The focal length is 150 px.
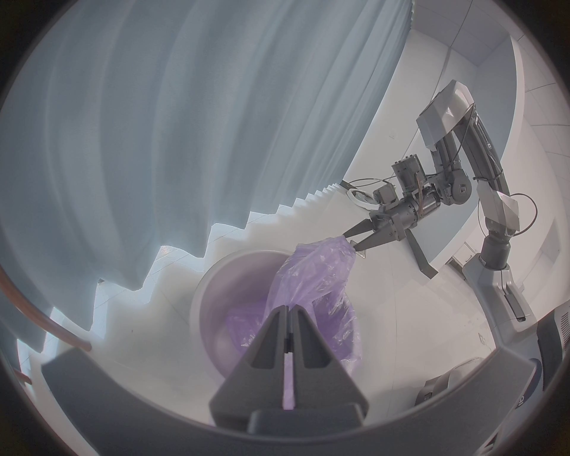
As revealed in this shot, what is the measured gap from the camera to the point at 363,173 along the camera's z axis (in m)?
1.89

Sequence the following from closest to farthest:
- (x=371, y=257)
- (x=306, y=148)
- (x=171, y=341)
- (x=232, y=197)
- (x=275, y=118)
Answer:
(x=171, y=341)
(x=275, y=118)
(x=232, y=197)
(x=306, y=148)
(x=371, y=257)

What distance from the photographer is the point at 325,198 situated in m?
1.38

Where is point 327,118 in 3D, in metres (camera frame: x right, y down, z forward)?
(0.201, -0.526, 0.622)

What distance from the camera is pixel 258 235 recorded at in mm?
670

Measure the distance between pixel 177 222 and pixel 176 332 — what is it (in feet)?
0.89

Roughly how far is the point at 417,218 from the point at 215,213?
1.825 ft

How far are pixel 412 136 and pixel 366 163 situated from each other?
0.71 m

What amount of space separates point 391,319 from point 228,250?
73.2 cm

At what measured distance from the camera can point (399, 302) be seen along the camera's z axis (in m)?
0.62

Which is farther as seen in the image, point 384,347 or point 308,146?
point 308,146

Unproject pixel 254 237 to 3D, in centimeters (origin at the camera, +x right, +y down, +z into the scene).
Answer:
(-13.1, 3.8, 65.1)

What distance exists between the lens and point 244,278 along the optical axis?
250 millimetres

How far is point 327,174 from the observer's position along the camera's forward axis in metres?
1.24

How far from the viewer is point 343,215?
122.0 cm

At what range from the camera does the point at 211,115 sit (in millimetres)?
225

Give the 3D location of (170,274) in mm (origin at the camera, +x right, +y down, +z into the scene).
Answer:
(-331, 131, 371)

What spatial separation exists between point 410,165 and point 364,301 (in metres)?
0.55

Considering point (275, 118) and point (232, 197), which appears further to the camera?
point (232, 197)

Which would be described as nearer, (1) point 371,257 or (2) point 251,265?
(2) point 251,265

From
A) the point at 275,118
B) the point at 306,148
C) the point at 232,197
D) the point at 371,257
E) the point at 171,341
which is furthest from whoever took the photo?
the point at 371,257

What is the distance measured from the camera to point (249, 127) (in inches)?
14.97

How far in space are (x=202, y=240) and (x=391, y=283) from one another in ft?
3.01
